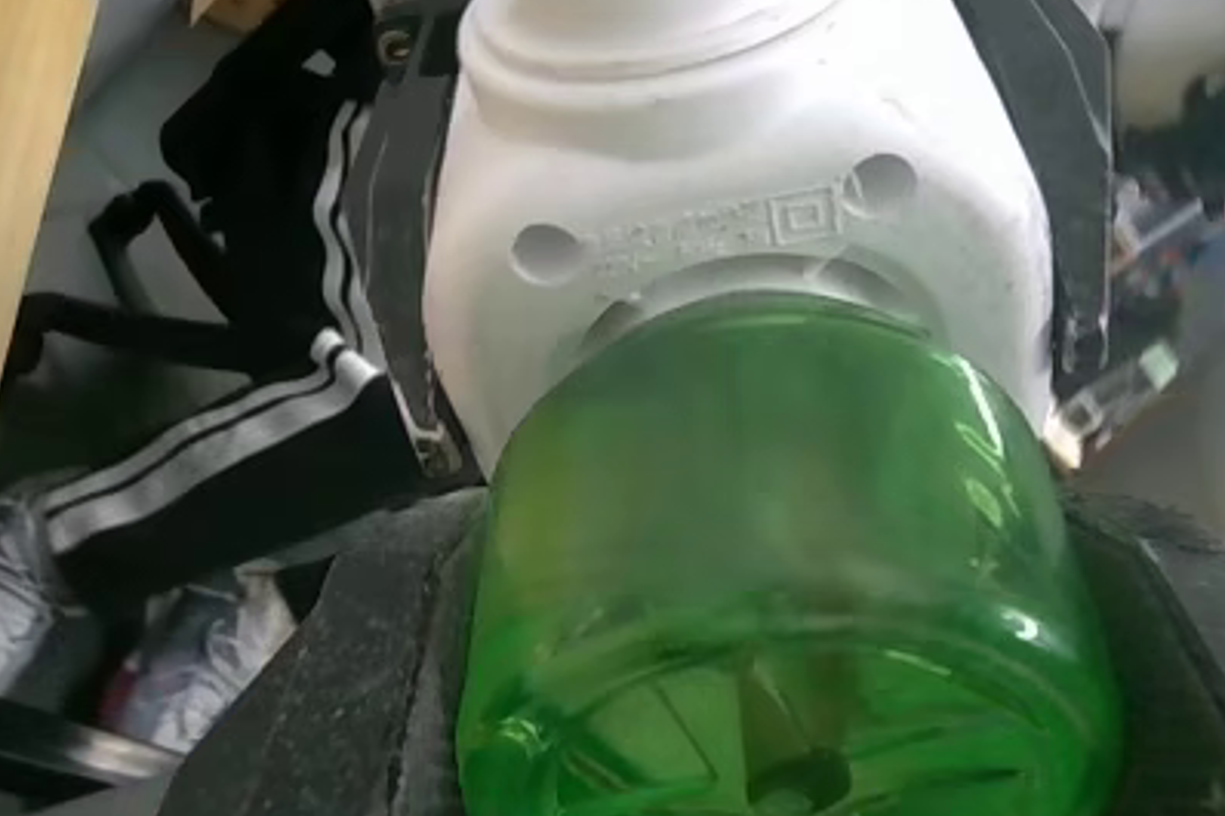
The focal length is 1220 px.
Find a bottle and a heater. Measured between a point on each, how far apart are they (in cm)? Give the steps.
Bottle: at (795, 632), depth ~ 6.8 cm
Heater: at (734, 137), depth ~ 9.3 cm
Difference in the image plane ~ 3.4 cm
Depth difference = 9.3 - 6.8 = 2.5 cm
Total distance = sqrt(difference in the image plane**2 + depth difference**2) = sqrt(3.4**2 + 2.5**2) = 4.2 cm
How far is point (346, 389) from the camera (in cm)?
98.0
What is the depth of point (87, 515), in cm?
104.4
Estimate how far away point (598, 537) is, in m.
0.074
